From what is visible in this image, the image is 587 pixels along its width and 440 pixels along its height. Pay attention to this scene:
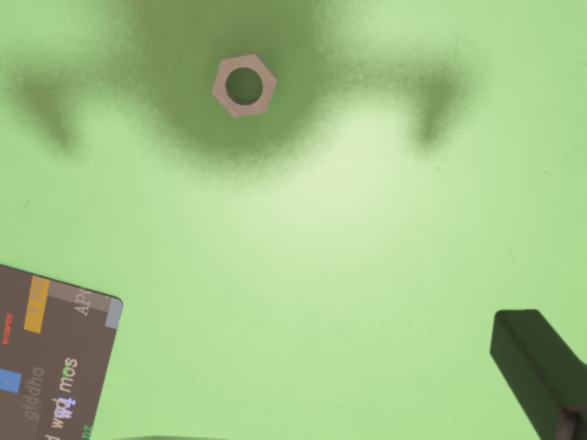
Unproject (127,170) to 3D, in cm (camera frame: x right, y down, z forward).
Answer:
(-5.1, -1.5, 17.2)

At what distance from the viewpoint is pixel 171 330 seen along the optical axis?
0.194m

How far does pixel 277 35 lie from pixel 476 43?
56mm

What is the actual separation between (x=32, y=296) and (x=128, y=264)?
1.41 inches

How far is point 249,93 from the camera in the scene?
0.163 meters

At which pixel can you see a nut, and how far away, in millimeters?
(236,102), 157 millimeters

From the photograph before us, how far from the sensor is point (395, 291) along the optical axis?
18.8cm

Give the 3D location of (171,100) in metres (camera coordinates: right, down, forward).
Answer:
(-0.036, -0.035, 0.163)

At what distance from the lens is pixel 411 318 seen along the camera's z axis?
192 mm

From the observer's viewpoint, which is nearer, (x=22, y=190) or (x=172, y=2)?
(x=172, y=2)

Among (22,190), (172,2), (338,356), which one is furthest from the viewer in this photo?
(338,356)

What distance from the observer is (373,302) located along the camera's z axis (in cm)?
19.0

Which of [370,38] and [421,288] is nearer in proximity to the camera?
[370,38]

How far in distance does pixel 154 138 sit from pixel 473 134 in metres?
0.096

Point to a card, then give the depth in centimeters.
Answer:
(52, 356), 19.8 centimeters

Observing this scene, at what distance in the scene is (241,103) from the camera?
0.158 metres

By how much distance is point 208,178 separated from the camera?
0.173m

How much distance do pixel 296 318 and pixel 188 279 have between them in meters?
0.040

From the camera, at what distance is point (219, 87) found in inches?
6.05
